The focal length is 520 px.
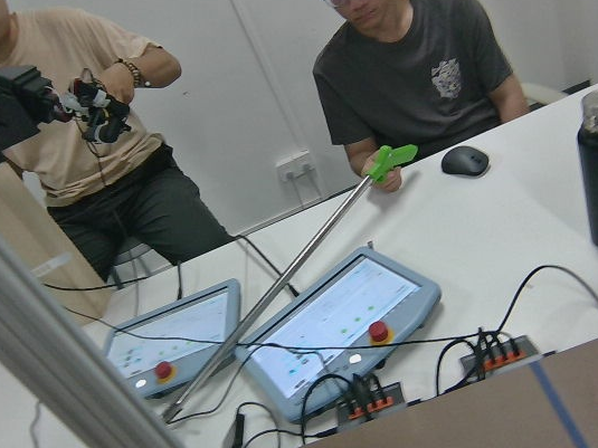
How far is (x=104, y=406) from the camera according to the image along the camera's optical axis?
47.4cm

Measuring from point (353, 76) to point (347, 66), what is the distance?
3.0 cm

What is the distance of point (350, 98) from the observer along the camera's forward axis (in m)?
1.344

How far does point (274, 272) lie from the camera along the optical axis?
1.054 metres

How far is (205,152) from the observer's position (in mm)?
2429

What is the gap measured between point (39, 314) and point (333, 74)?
1064 millimetres

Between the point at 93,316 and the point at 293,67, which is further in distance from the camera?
the point at 293,67

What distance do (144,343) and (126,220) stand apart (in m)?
0.586

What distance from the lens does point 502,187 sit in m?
0.961

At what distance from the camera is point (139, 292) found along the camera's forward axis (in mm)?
1213

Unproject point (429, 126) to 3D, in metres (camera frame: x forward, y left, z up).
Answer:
(1.351, -0.343, 0.255)

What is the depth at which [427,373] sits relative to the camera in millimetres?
697

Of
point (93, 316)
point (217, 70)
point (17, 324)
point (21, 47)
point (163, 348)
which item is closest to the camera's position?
point (17, 324)

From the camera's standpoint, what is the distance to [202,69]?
7.336ft

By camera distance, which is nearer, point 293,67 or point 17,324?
point 17,324

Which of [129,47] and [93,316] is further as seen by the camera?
[129,47]

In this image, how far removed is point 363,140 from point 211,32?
1.102 m

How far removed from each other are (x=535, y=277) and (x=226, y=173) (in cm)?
189.9

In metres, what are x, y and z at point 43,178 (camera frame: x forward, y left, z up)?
(1.461, 0.718, 0.129)

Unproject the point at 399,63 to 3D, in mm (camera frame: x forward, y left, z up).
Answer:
(1301, -253, 406)

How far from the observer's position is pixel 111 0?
6.785 feet

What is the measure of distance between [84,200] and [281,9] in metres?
1.182

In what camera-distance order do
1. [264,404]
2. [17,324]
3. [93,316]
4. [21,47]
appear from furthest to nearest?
[21,47], [93,316], [264,404], [17,324]
